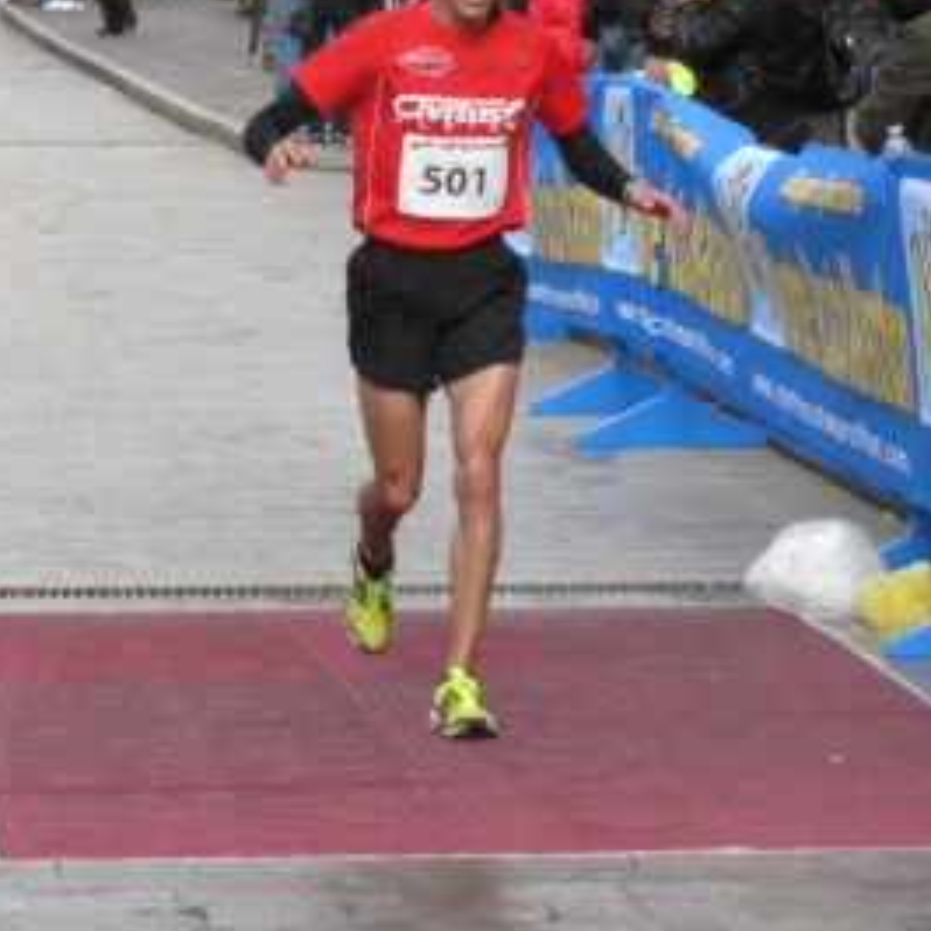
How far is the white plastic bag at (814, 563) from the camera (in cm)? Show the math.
Edges: (747, 570), (884, 569)
Physical span ≈ 36.1 cm
Span in the image = √((884 - 747)² + (570 - 569)²) = 137 px
Focal length ≈ 3760 px
Depth = focal length × physical span / span in the image = 3760 × 36.1 / 137 = 990.8 cm
